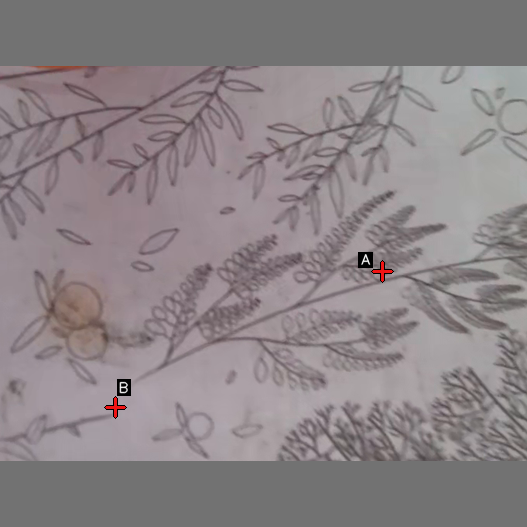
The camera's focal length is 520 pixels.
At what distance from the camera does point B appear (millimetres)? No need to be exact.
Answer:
121 mm
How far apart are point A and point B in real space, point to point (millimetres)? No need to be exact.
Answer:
66 mm
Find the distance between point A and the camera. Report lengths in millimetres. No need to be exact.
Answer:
120 mm
